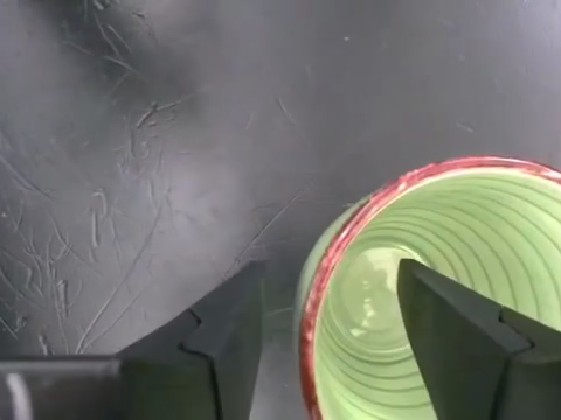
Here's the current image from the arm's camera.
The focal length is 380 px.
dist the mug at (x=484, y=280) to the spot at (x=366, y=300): 4.9 centimeters
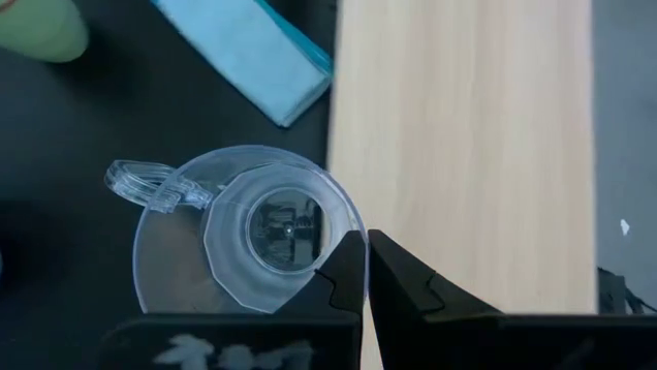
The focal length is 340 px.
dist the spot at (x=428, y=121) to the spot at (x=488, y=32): 9.7 centimeters
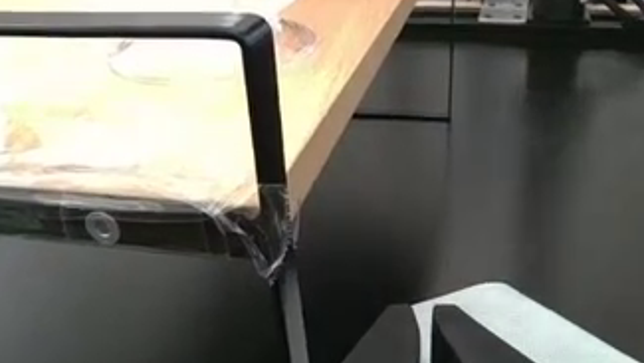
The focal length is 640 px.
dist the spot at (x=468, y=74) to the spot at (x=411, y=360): 54.8 centimeters
